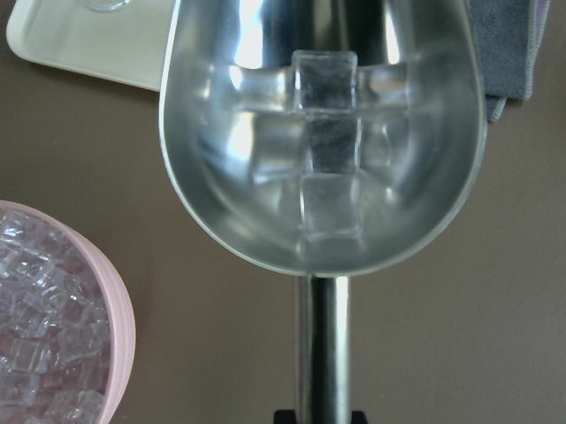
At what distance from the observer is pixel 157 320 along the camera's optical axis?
13.59 inches

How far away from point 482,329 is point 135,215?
0.30m

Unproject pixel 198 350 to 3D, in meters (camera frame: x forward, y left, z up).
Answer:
(0.338, 0.071, -0.116)

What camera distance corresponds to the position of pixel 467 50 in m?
0.14

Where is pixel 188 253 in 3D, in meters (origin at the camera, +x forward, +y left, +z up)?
(0.351, 0.082, -0.036)

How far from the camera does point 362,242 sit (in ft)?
0.38

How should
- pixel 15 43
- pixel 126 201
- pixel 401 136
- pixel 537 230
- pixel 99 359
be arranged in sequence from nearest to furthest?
pixel 401 136
pixel 99 359
pixel 537 230
pixel 126 201
pixel 15 43

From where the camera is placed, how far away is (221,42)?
129 mm

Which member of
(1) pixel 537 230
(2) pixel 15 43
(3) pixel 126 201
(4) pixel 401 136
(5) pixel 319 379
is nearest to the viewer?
(5) pixel 319 379

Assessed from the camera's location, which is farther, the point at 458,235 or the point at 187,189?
the point at 458,235

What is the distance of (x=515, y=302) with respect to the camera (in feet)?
1.04

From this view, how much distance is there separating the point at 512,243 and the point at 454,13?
0.21 meters

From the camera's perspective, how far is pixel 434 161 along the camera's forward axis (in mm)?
120

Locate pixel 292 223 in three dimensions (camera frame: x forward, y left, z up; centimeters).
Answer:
(11.6, -0.2, -0.3)

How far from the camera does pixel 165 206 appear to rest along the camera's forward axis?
1.180 ft

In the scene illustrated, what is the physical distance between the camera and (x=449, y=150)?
120mm

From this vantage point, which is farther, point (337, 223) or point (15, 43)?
point (15, 43)

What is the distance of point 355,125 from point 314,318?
56 mm

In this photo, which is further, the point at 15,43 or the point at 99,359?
the point at 15,43

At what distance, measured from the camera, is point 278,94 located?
0.13 m

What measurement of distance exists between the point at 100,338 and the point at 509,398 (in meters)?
0.31

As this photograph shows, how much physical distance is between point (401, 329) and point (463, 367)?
5.3 cm

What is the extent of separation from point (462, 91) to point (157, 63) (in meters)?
0.32
